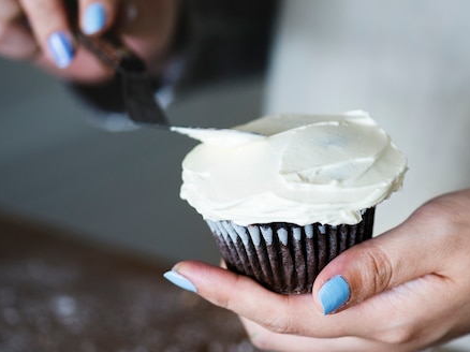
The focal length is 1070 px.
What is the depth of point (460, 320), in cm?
38.2
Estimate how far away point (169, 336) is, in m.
0.49
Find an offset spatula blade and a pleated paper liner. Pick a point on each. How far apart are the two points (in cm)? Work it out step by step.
Offset spatula blade: at (142, 99), depth ≈ 41.5 cm
Pleated paper liner: at (287, 250), depth ≈ 36.3 cm
Gap across the image ≈ 7.9 cm
Depth gap = 41.5 - 36.3 = 5.2 cm
Straight-line distance = √(gap across the image² + depth gap²) = √(7.9² + 5.2²) = 9.5 cm
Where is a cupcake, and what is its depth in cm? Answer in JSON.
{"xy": [291, 190], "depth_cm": 33.9}
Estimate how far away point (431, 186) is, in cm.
50.3
